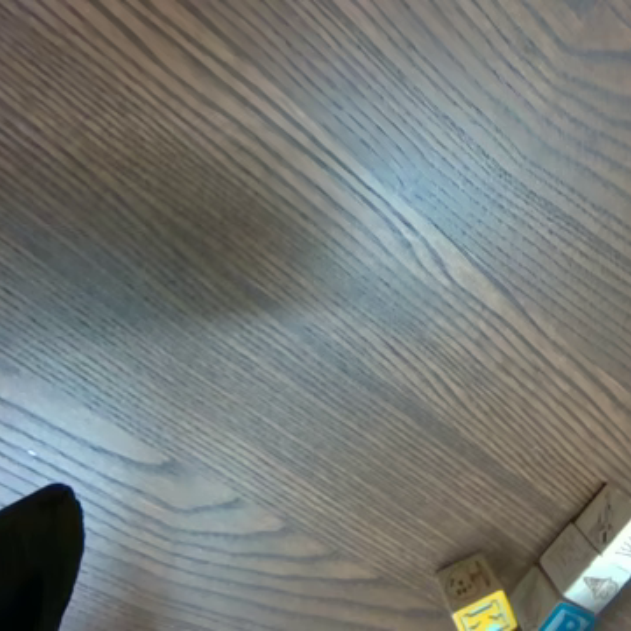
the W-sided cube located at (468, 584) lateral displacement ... 52 mm right
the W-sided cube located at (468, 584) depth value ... 304 mm
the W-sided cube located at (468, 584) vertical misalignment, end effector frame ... 190 mm down
